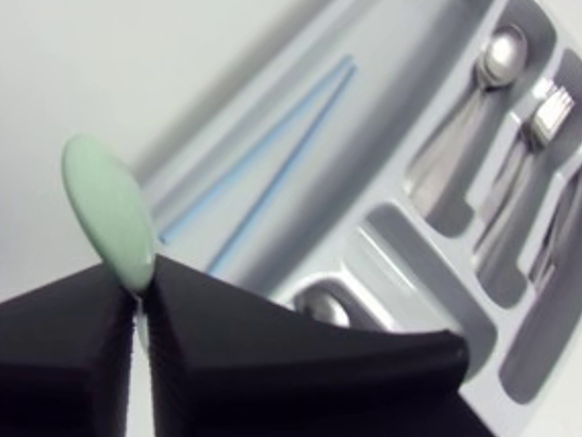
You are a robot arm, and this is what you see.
The Euclidean distance from the surface at <158, 47> to the green utensil seen at <107, 213> measures 0.23m.
The green utensil seen at <107, 213> has a depth from the camera of 0.07m.
Of the pair the surface at <176, 170> and the surface at <158, 47>, the one farther out is the surface at <158, 47>.
The range from the camera to the surface at <301, 60> is 0.25m.
The distance between the lens and the surface at <354, 270> is 0.27m.
The camera is separated from the surface at <534, 184> by 0.34m.
